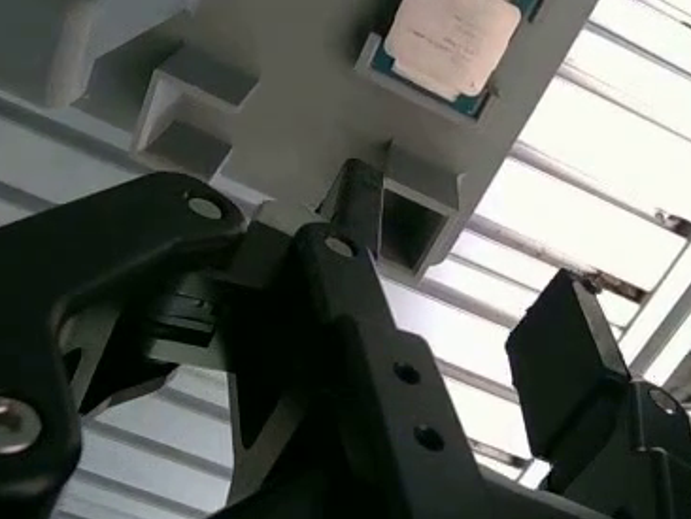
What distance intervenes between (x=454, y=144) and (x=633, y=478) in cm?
23.8

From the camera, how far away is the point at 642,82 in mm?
307

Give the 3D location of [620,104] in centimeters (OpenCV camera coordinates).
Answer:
(11.7, -6.6, 31.2)

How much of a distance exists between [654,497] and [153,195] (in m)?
0.077

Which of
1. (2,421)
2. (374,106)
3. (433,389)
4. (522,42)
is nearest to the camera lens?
(2,421)

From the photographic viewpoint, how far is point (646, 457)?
0.317 ft

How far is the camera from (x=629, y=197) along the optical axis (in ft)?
1.083

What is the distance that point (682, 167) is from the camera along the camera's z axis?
0.321 meters

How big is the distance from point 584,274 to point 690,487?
0.268 metres

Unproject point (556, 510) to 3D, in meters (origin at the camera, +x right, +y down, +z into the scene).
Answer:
(0.025, 0.030, 0.085)

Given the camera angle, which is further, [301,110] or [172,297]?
[301,110]

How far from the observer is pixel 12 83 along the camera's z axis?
0.182 meters

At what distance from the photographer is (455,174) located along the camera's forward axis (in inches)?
12.78

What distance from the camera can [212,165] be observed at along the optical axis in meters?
0.311

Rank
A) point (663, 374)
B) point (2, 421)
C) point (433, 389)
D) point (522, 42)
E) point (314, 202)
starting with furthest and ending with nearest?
point (663, 374) → point (314, 202) → point (522, 42) → point (433, 389) → point (2, 421)

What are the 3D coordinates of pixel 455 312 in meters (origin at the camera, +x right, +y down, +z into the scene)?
(0.055, 0.026, 0.365)

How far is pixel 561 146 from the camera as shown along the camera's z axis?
322 mm

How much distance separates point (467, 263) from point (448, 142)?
0.208 ft

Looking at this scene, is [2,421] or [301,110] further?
[301,110]

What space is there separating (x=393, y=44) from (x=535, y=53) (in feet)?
0.191

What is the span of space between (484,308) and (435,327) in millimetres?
26

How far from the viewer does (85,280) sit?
8.6 cm

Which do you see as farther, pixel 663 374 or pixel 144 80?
pixel 663 374
